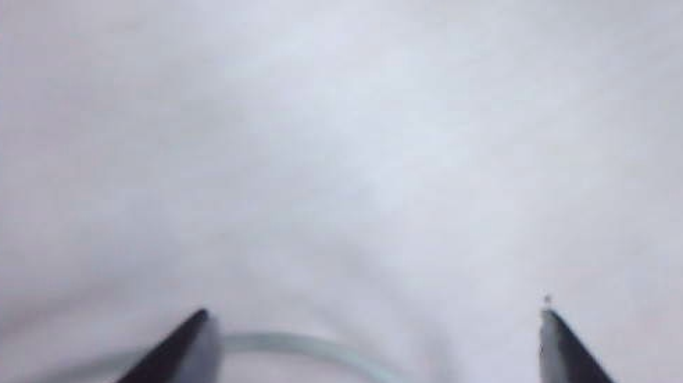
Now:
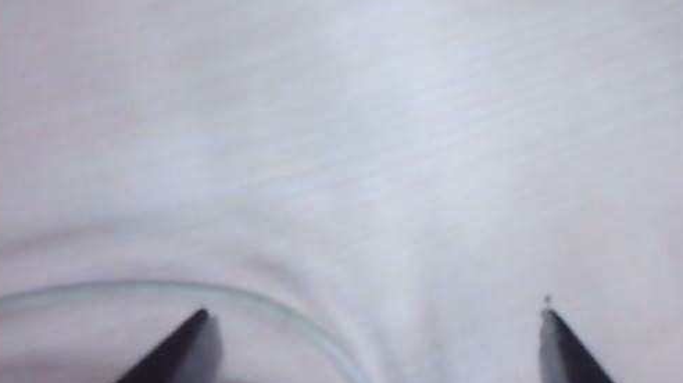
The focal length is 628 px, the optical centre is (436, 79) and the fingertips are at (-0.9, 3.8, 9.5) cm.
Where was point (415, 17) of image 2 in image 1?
[401, 8]
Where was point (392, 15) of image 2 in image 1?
[377, 9]
